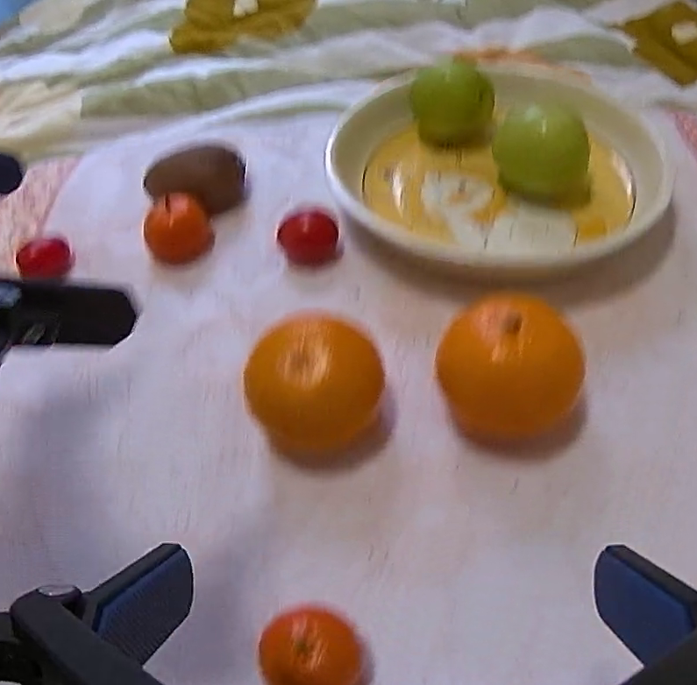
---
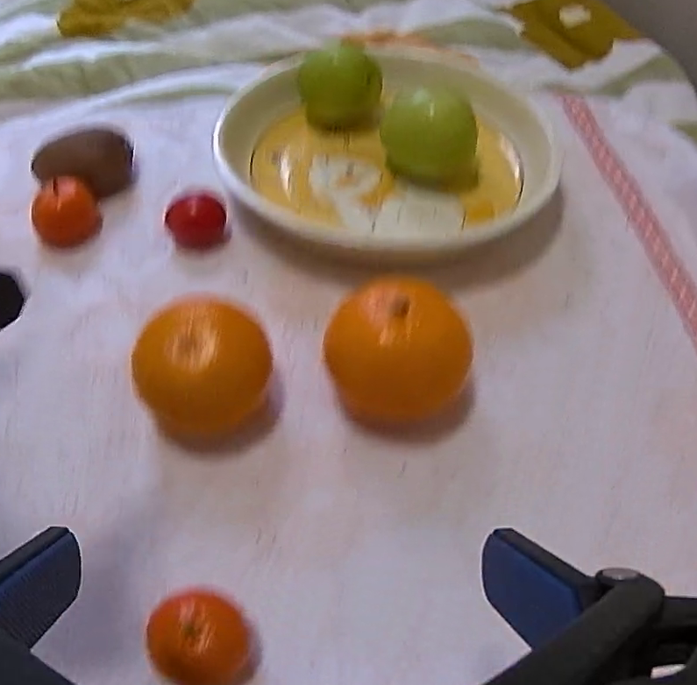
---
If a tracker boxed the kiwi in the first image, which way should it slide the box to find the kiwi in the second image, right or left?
left
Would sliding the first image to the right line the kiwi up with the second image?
no
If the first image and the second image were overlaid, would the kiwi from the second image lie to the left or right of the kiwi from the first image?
left
